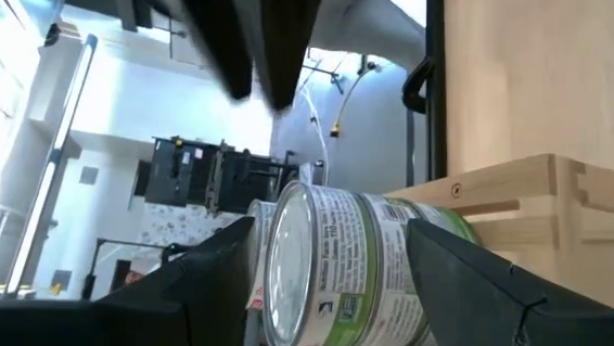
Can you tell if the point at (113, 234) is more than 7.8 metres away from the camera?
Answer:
no
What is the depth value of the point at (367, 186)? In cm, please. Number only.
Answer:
245.0
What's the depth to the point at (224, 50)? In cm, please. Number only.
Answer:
16.6
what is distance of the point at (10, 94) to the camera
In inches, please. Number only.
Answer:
134.0
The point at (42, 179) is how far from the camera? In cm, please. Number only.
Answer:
354.7
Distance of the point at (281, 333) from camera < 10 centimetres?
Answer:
no
